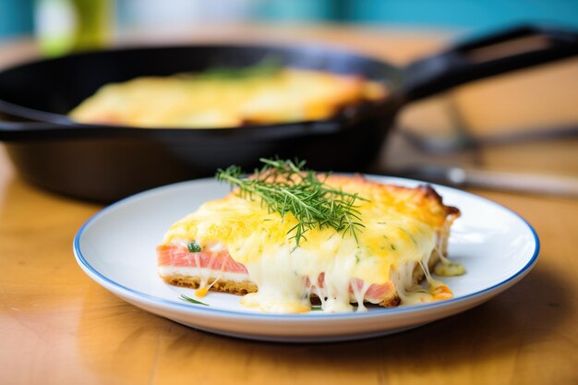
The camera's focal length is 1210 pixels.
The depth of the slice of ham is 0.54 meters.
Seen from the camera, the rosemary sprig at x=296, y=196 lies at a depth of 0.55 meters.
